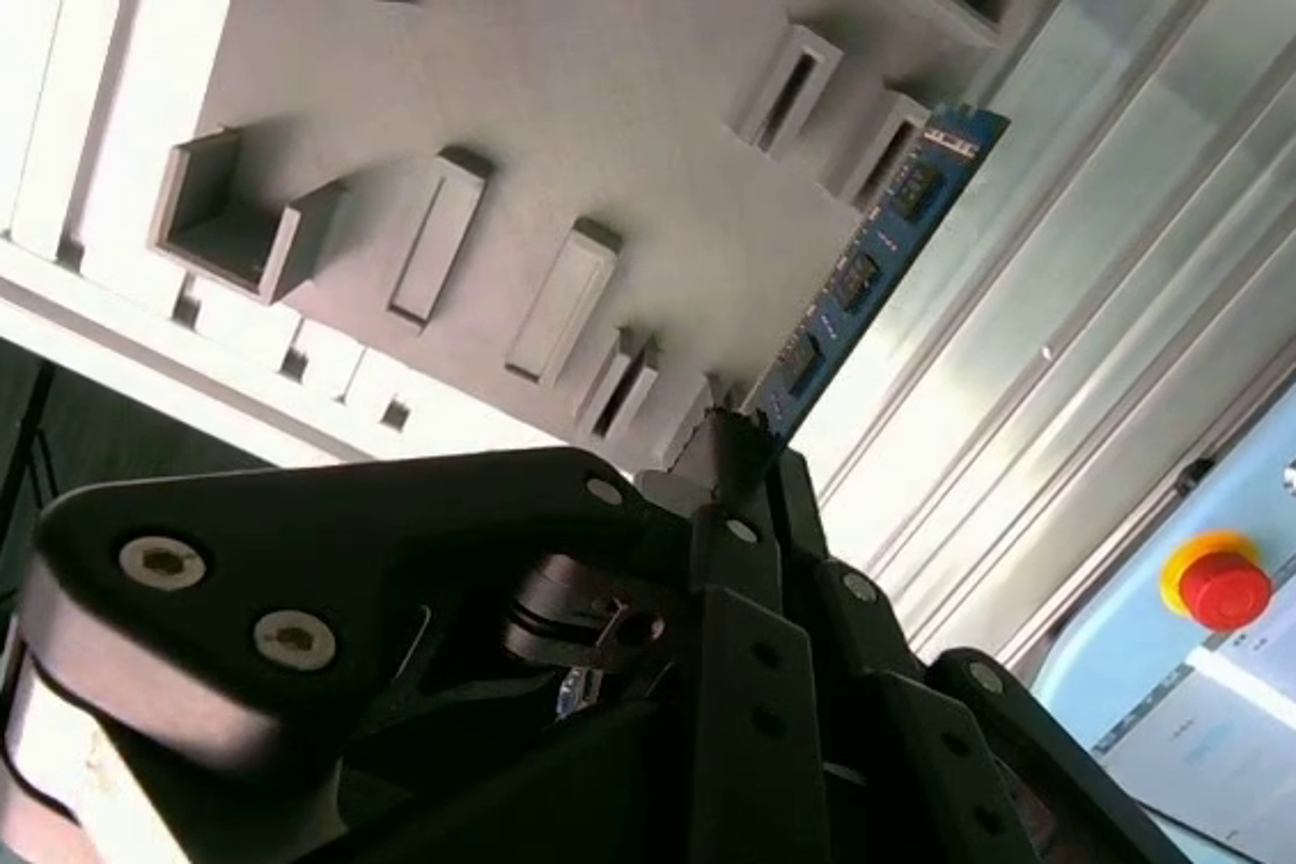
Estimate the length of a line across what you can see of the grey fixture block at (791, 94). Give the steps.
Actual size ~ 1.7 cm
Endpoints: (762, 76), (813, 108)
Size in the image = sqrt((813 - 762)**2 + (108 - 76)**2) = 60 px
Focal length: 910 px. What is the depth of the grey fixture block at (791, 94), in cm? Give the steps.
Depth = focal length * actual size / size in the image = 910 * 1.7 / 60 = 25.8 cm
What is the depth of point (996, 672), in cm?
13.0
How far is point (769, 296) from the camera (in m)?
0.32
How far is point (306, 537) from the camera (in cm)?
8.5
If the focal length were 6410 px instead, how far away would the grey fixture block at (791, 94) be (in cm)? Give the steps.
Depth = focal length * actual size / size in the image = 6410 * 1.7 / 60 = 181.6 cm
